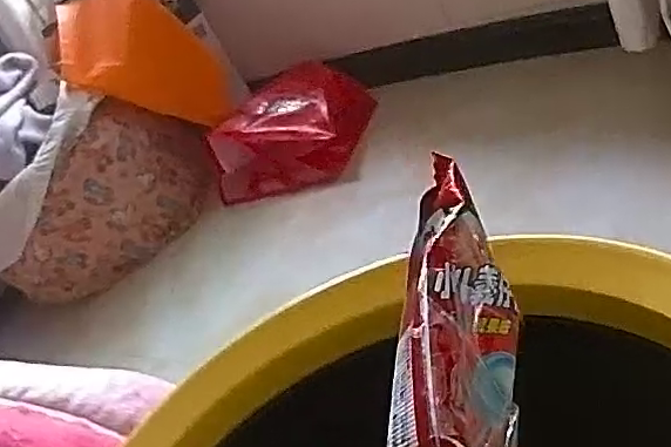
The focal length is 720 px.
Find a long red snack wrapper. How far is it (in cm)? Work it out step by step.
Position in the image: (452, 387)
Edge pixels: (389, 416), (514, 428)
Size in pixels = √((514 - 389)² + (428 - 416)²) = 126 px
Actual size ≈ 2.3 cm
Distance = focal length × actual size / size in pixels = 720 × 2.3 / 126 = 13.1 cm
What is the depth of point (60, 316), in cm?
151.6
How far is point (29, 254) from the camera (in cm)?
137.4
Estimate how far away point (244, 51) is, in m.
1.60
